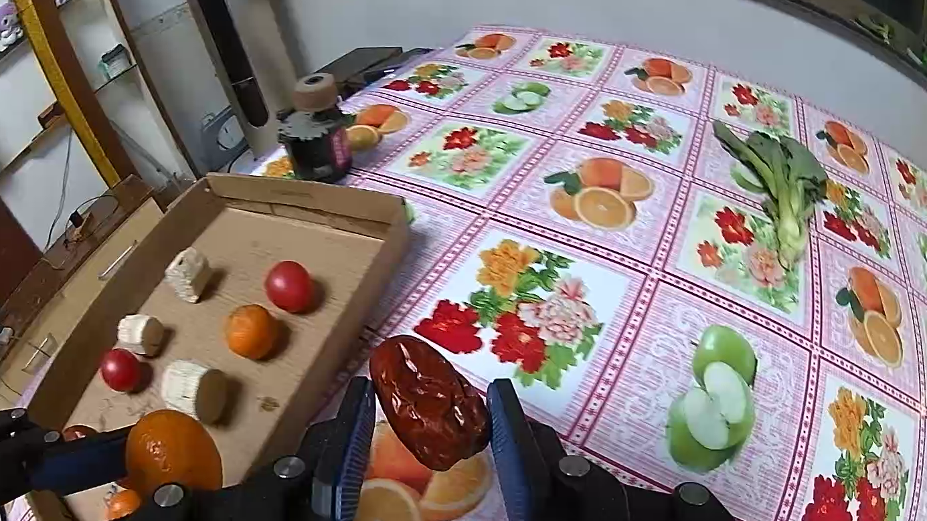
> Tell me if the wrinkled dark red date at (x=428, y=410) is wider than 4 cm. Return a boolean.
false
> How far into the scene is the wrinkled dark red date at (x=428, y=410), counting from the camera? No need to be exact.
11 cm
